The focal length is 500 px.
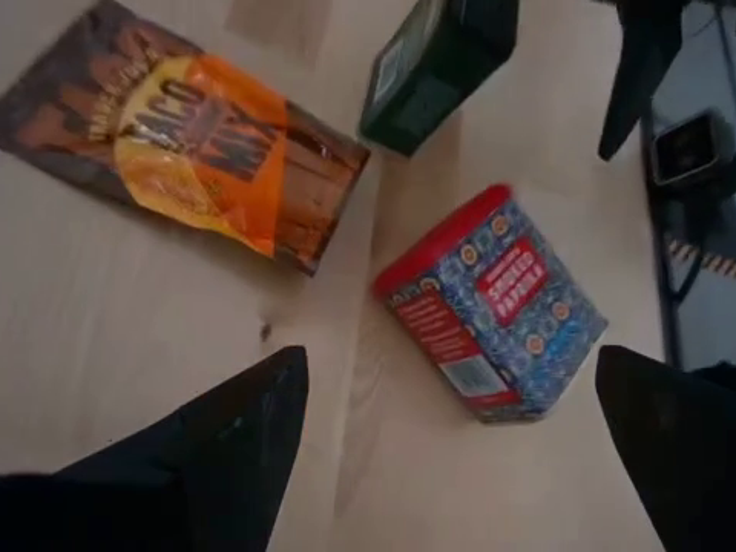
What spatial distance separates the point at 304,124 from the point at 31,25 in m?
0.104

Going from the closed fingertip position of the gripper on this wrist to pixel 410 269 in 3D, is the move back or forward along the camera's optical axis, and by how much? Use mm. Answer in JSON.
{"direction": "forward", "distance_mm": 88}

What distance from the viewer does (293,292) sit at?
0.674ft

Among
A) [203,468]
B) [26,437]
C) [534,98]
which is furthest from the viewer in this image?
[534,98]

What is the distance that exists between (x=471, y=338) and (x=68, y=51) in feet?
0.610

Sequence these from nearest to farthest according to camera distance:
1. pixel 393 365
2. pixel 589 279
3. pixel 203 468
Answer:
1. pixel 203 468
2. pixel 393 365
3. pixel 589 279

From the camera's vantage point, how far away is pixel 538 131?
30.6cm

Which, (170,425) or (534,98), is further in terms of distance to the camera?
(534,98)

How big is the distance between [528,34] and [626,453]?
0.319 meters

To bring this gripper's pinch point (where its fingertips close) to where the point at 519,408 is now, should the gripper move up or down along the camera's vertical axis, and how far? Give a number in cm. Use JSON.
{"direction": "down", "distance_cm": 3.3}

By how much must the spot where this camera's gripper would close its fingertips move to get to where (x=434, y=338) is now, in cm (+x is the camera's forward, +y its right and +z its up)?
(9.6, 0.9, -0.6)

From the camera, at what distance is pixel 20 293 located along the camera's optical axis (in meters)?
0.166

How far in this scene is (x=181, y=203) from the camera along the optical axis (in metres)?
0.184

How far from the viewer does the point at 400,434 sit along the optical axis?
20.6 centimetres

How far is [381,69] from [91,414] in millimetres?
195

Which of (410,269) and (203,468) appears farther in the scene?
(410,269)

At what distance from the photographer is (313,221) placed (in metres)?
0.194

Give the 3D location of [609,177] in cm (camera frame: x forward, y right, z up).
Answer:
(32.5, 16.4, 6.7)

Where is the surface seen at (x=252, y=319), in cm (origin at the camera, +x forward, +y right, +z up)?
(19.5, -4.4, -1.7)

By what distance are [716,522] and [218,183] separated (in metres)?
0.175

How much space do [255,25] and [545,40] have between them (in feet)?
0.688

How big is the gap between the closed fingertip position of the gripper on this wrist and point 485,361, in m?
0.086

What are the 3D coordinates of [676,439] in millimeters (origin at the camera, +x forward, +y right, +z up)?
(75, 50, -26)

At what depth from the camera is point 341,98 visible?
0.246m

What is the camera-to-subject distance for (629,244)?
312mm

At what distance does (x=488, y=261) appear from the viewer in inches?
7.66

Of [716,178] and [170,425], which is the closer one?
[170,425]
